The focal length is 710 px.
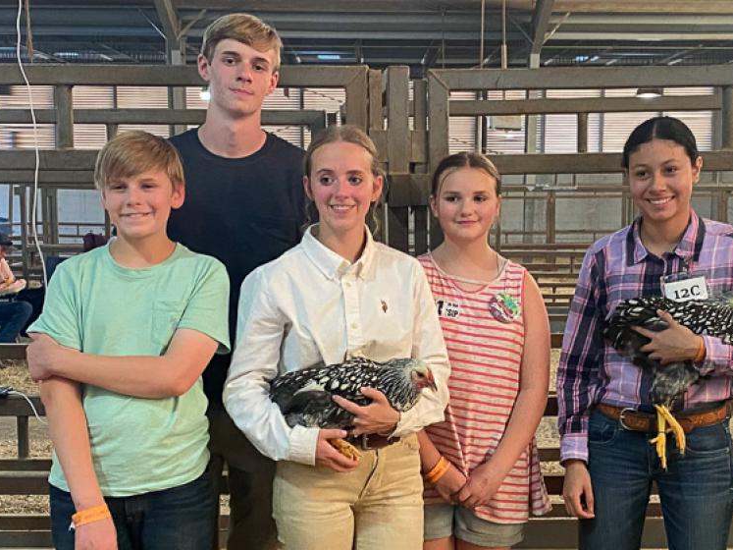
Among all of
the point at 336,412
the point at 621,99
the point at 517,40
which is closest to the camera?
the point at 336,412

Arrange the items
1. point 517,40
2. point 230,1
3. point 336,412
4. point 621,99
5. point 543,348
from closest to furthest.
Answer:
point 336,412 < point 543,348 < point 621,99 < point 230,1 < point 517,40

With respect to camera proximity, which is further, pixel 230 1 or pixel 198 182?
pixel 230 1

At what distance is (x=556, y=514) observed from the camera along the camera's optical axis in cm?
280

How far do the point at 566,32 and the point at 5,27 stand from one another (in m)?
6.81

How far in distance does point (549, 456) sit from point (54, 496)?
221 cm

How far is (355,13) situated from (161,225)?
7.07m

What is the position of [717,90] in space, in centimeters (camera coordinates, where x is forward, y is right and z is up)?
(231, 117, 61)

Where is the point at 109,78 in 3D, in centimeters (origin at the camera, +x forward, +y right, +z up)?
(189, -67, 51)

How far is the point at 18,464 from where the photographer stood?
9.09ft

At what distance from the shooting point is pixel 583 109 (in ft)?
9.73

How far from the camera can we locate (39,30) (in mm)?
8781

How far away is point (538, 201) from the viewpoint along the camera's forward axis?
13.5m

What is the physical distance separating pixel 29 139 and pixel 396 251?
12636 mm

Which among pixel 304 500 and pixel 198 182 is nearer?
pixel 304 500

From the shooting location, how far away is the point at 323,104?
1226cm

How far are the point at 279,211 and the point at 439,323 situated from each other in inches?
18.0

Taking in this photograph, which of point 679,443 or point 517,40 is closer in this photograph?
point 679,443

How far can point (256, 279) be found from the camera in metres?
1.41

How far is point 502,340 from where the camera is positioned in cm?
150

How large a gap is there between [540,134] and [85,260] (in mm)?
11909

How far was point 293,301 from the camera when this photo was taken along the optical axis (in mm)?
1378

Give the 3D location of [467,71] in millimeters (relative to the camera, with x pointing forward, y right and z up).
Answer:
(1789, 256, 515)
